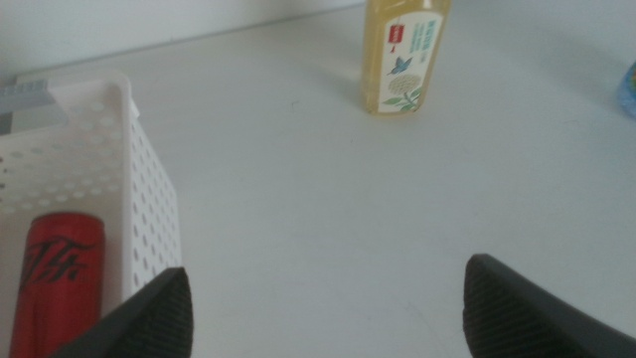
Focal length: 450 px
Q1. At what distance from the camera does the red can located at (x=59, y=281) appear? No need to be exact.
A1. 31 centimetres.

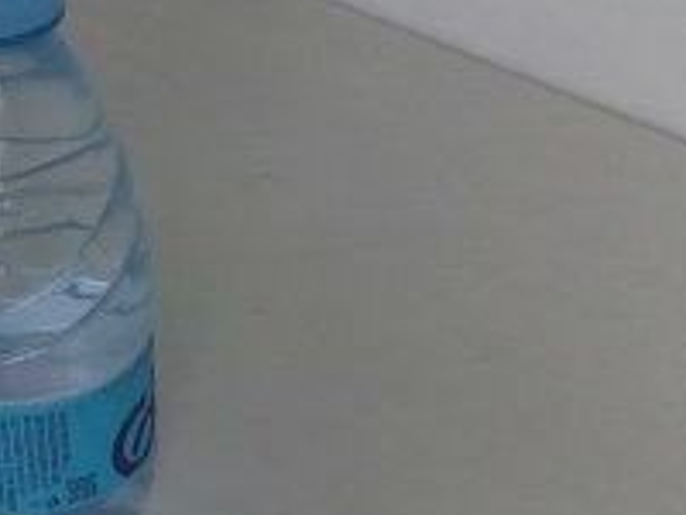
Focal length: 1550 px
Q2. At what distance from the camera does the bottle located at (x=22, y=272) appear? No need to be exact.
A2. 33 centimetres.

